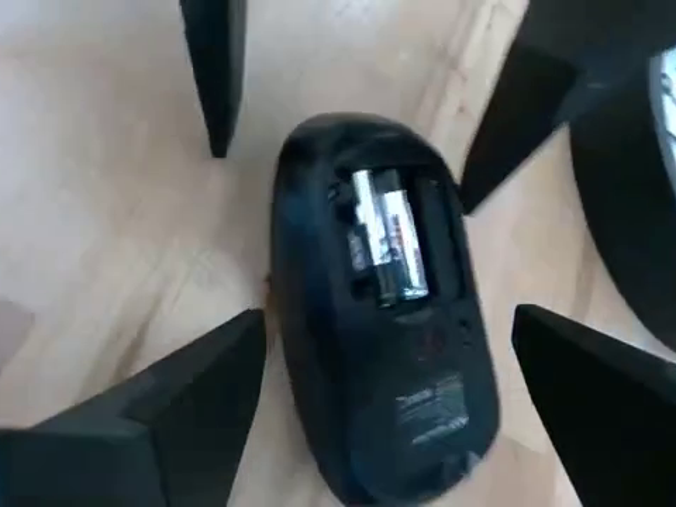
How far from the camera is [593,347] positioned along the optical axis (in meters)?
0.079

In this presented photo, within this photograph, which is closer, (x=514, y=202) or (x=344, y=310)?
(x=344, y=310)

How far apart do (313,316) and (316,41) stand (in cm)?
10.3

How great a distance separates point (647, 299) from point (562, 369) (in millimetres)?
168

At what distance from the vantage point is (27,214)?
0.107 m

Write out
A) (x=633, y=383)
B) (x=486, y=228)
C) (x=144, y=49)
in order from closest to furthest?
(x=633, y=383)
(x=144, y=49)
(x=486, y=228)

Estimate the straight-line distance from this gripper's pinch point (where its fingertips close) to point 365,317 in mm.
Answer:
8

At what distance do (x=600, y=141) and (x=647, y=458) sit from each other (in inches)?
7.38

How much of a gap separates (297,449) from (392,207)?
70 millimetres

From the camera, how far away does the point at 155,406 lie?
62 millimetres

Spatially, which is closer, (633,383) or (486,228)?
(633,383)

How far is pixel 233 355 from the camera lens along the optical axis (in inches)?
3.22

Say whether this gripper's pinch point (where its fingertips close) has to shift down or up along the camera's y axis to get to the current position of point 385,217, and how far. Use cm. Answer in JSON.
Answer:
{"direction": "up", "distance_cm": 2.8}

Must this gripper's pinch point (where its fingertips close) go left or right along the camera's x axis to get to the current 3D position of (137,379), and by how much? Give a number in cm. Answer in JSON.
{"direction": "left", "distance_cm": 4.4}

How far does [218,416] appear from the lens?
0.252 ft

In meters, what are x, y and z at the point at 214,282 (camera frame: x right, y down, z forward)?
(-0.033, 0.008, 0.123)

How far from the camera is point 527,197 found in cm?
19.8

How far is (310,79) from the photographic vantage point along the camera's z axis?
6.07 inches

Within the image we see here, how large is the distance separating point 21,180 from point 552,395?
12.6cm

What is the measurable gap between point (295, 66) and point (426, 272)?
85 mm

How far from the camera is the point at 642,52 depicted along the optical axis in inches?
4.19

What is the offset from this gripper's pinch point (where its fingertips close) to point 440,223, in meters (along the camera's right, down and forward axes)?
(0.014, -0.027, 0.014)

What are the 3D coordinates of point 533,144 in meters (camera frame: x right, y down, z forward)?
(0.053, -0.029, 0.121)

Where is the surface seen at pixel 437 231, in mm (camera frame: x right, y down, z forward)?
(27, -6, 122)

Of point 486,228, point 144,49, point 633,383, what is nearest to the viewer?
point 633,383

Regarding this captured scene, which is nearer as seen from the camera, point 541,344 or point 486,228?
point 541,344

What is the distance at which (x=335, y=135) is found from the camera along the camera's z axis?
0.116 m
